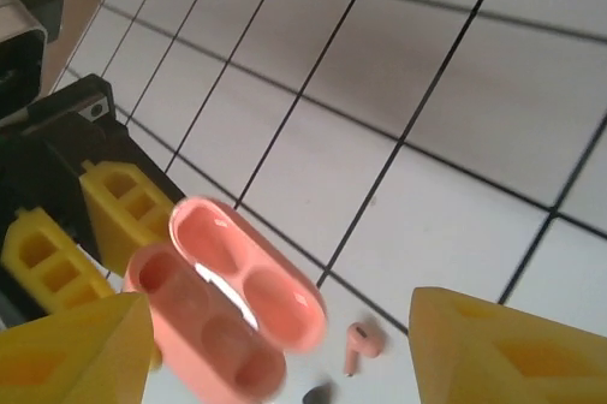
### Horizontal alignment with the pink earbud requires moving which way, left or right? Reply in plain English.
Right, as far as I can tell.

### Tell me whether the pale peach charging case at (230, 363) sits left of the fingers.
yes

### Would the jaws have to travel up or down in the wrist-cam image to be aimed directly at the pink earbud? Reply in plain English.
Go down.

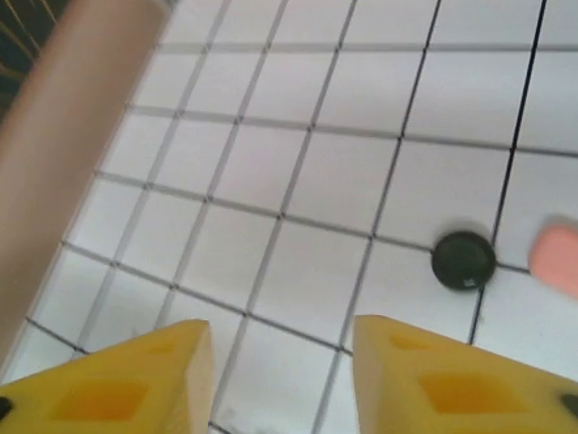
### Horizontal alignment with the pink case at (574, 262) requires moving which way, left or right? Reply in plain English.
Right, as far as I can tell.

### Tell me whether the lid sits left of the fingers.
no

